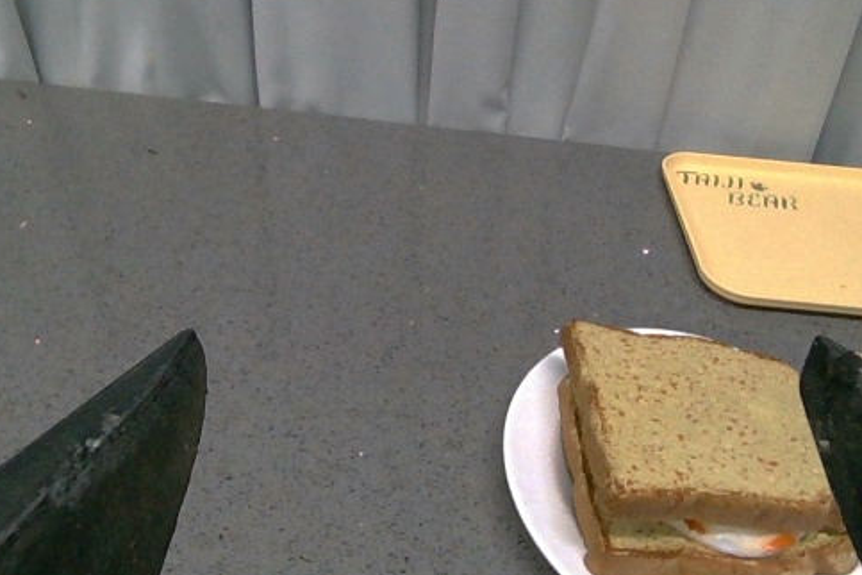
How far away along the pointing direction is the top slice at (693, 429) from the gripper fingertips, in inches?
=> 6.4 inches.
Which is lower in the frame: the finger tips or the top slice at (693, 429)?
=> The top slice at (693, 429).
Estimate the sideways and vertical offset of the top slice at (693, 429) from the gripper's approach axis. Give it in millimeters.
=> Right by 112 millimeters, then down by 182 millimeters.
